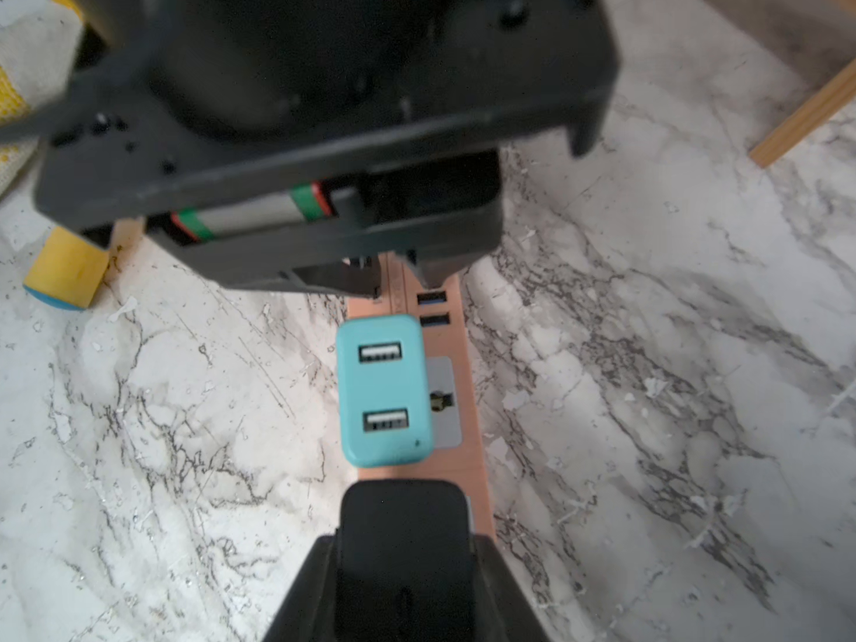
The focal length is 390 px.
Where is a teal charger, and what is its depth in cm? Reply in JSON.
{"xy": [383, 390], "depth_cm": 10.8}
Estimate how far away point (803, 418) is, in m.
0.181
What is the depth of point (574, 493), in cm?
17.4
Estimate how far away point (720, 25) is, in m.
0.244
